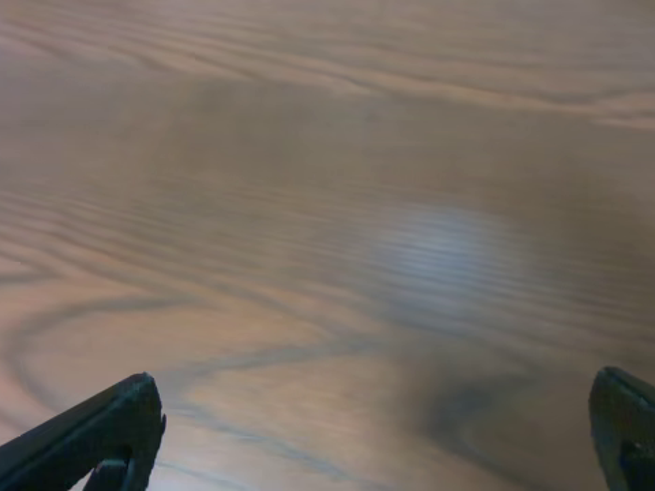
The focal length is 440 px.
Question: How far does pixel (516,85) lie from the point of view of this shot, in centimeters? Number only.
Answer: 30.3

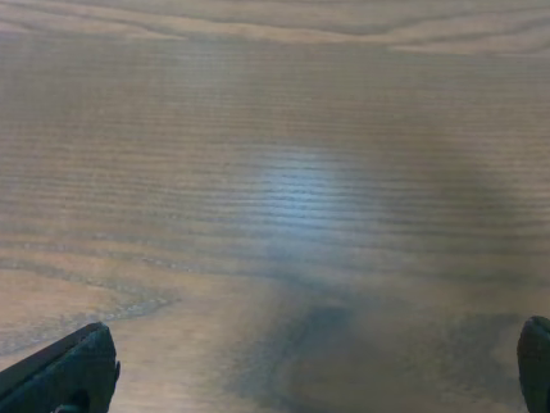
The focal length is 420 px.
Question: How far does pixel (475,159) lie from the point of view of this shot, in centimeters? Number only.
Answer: 22.7

